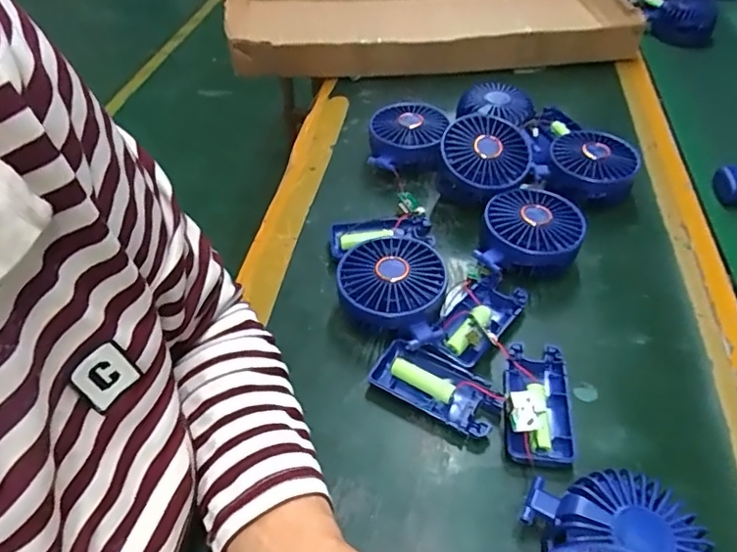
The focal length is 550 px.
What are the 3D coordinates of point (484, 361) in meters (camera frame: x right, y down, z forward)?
(0.091, 0.067, 0.427)

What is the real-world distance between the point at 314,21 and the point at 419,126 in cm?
47.4

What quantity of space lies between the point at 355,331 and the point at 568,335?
174mm

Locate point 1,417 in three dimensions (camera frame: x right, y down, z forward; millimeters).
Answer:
(-121, 47, 187)

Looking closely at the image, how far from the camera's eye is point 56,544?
0.212m

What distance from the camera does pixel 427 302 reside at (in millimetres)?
420

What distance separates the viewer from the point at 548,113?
654 millimetres

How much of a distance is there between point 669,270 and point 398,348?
0.880 feet

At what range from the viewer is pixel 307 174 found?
0.599m

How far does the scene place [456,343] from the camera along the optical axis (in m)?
0.421

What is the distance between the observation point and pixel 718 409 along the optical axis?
38.6cm

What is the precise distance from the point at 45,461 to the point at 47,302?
0.184 ft

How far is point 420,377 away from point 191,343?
16.4 centimetres

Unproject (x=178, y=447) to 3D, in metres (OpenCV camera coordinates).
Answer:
(-0.091, 0.083, 0.269)

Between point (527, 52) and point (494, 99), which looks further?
point (527, 52)

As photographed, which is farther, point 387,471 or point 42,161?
point 387,471

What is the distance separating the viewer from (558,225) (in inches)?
18.61

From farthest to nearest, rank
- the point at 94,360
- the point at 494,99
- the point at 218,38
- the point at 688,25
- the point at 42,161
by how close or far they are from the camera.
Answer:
the point at 218,38 > the point at 688,25 > the point at 494,99 > the point at 94,360 > the point at 42,161

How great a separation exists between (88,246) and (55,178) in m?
0.029

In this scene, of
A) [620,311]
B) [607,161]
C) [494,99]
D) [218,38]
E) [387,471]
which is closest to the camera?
[387,471]

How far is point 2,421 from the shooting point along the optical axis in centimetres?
18.8

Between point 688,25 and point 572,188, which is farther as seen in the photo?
point 688,25

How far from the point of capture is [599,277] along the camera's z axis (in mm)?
486
